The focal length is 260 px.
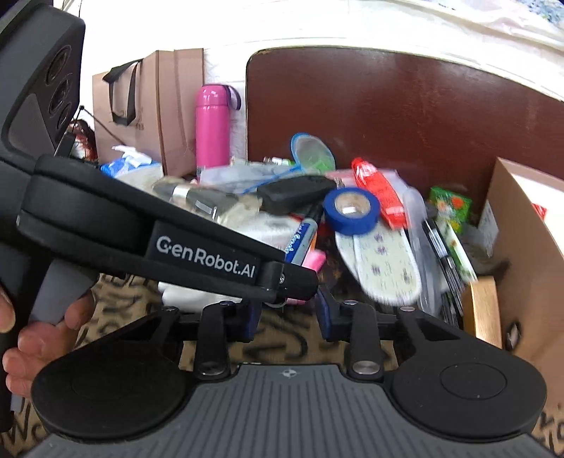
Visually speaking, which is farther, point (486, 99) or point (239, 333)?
point (486, 99)

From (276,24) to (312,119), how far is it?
0.608ft

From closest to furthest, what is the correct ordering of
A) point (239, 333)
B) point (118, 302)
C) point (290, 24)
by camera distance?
1. point (239, 333)
2. point (118, 302)
3. point (290, 24)

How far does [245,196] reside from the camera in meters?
0.24

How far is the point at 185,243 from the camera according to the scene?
6.6cm

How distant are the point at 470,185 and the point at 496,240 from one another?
11.1 centimetres

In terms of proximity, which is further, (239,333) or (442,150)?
(442,150)

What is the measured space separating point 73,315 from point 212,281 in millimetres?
75

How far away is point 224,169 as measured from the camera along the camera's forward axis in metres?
0.30

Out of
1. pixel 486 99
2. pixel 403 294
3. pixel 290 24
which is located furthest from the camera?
pixel 290 24

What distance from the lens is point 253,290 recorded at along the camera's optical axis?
8.9cm

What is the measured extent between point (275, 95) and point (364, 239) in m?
0.29

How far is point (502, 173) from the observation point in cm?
23.1

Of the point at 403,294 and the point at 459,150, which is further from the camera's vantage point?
the point at 459,150

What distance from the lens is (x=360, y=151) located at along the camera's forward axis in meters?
0.37

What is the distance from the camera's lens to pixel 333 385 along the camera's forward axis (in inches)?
2.02

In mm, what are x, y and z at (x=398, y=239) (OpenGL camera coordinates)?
(108, -10, -245)

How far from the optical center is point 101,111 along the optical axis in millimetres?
476

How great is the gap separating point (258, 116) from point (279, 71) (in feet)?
0.29

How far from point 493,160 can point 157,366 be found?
40.4 cm

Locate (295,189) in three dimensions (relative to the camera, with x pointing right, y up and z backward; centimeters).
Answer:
(0.6, 4.3, -27.6)

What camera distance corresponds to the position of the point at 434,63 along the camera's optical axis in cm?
26.0

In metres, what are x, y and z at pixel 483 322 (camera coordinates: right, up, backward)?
(0.148, -0.071, -0.152)
